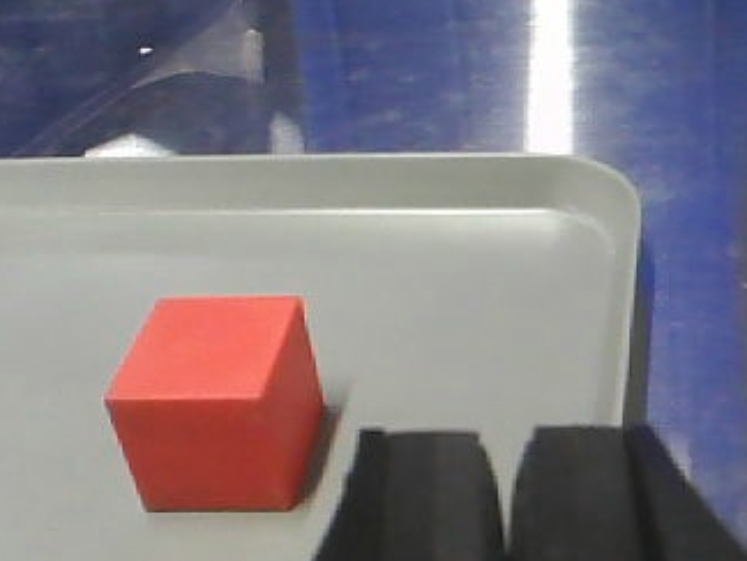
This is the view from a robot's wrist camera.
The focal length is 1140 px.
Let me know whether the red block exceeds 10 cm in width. Nope
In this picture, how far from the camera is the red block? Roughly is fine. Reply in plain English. Around 25 cm.
